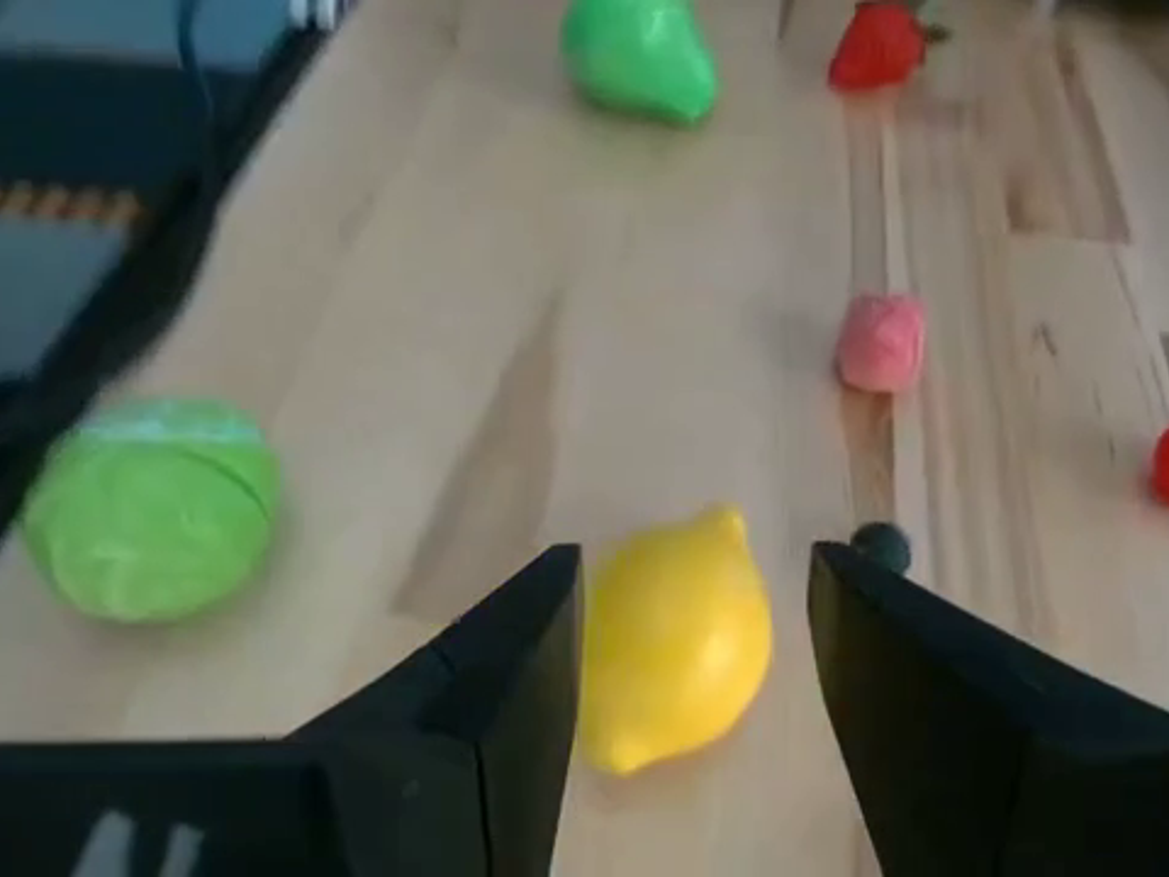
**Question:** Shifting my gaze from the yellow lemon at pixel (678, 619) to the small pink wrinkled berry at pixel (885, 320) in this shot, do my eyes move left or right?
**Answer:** right

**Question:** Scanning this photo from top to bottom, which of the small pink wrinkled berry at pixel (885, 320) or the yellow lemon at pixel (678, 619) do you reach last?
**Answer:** the yellow lemon

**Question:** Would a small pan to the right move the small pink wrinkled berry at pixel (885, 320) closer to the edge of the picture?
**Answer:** no

